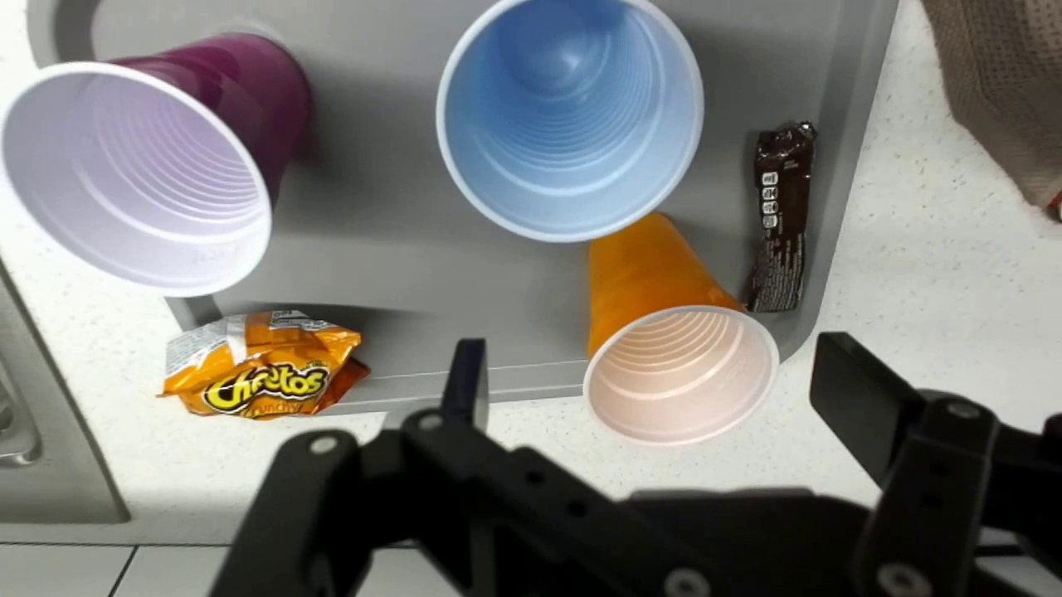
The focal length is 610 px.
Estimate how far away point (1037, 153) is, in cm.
34.4
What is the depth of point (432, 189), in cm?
35.6
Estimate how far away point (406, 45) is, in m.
0.308
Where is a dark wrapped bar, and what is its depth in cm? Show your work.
Pixel: (780, 218)
Edge pixels: (771, 312), (787, 124)
Apparent size = √((787 - 771)² + (312 - 124)²) = 189 px
Real size ≈ 11.7 cm
Depth = focal length × real size / apparent size = 610 × 11.7 / 189 = 37.8 cm
